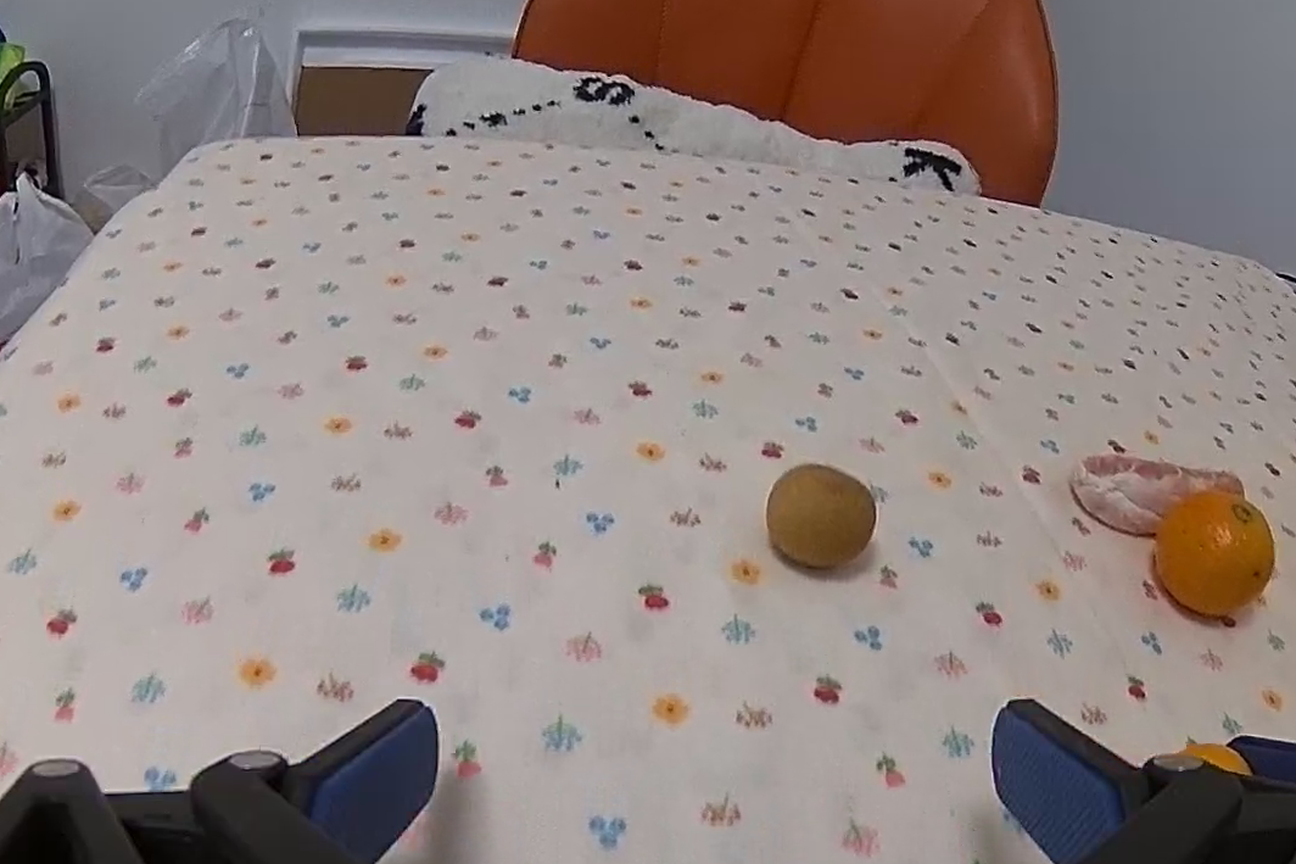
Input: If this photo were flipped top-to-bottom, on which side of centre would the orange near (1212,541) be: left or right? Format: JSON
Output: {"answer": "right"}
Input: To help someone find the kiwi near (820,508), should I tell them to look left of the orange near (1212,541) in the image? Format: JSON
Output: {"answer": "yes"}
